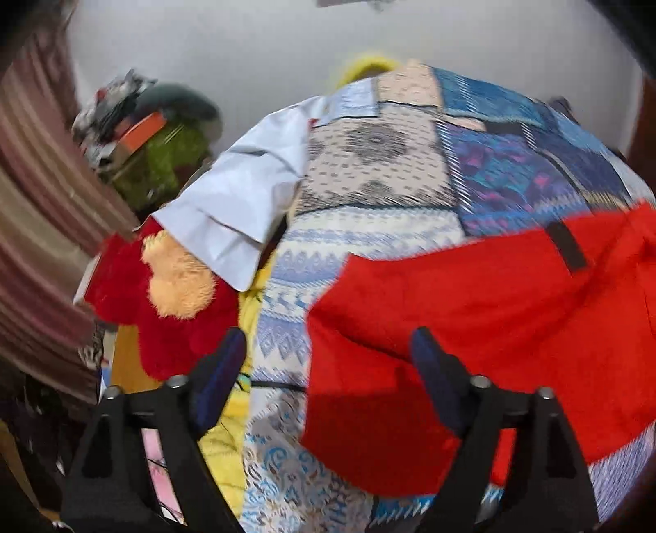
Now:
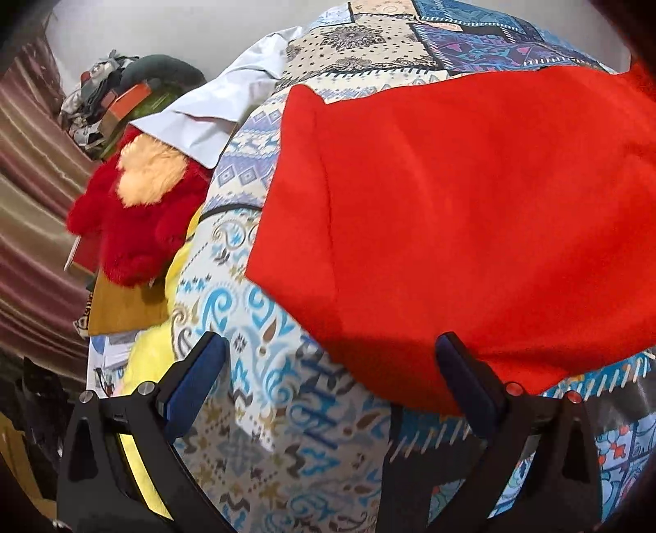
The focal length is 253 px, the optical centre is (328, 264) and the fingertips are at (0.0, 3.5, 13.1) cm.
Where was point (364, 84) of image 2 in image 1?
[384, 229]
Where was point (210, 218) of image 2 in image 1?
[261, 389]
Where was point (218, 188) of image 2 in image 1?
[263, 358]
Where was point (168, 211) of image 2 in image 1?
[202, 327]
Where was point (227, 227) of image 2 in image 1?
[278, 404]
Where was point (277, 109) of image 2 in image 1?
[303, 252]
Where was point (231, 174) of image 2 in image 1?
[271, 343]
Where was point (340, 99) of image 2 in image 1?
[362, 252]
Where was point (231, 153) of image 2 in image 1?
[267, 311]
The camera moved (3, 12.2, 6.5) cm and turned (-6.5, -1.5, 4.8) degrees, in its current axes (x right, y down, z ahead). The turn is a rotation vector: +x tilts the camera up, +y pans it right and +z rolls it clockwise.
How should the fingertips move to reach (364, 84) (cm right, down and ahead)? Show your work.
In image 1: (384, 229)
Lens distortion: too large to triangulate
Depth by eye ≈ 22.7 cm
Right of the camera ≈ 4.0 cm
Down from the camera ≈ -20.0 cm
Offset = (right, down, depth) − fingertips = (4.0, -20.0, 22.7) − (0.0, 3.5, 13.1) = (4.0, -23.5, 9.6) cm
If I closed now, would that point be between the fingertips? no
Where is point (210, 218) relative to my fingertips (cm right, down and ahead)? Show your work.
In image 1: (261, 389)
Lens distortion: too large to triangulate
Depth by eye ≈ 14.6 cm
Right of the camera ≈ -7.5 cm
Down from the camera ≈ -2.9 cm
Offset = (right, down, depth) − fingertips = (-7.5, -2.9, 14.6) − (0.0, 3.5, 13.1) = (-7.5, -6.4, 1.5) cm
If I closed now, would that point be between the fingertips? no
